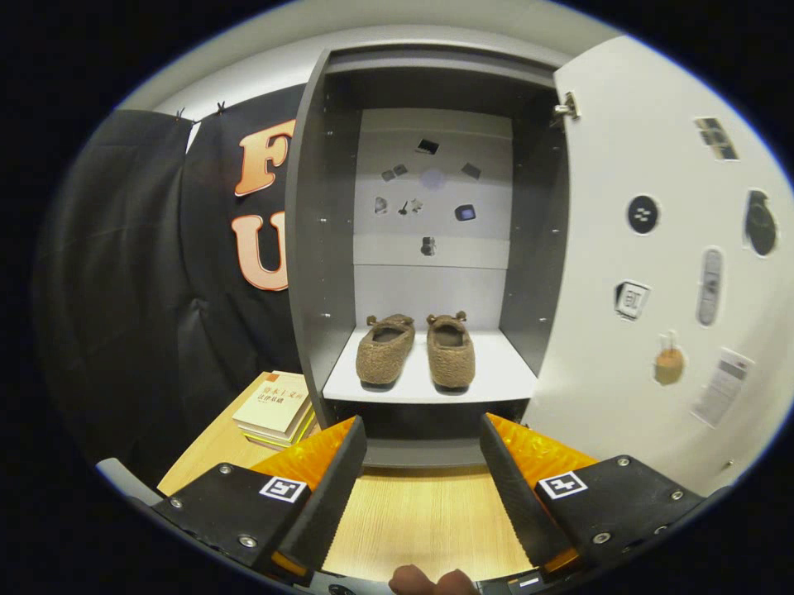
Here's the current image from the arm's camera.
As far as I can tell, the fuzzy brown cloth shoe at pixel <452, 354> is 37.6 cm from the camera.
Measured across, the fuzzy brown cloth shoe at pixel <452, 354> comes to 6.8 cm.
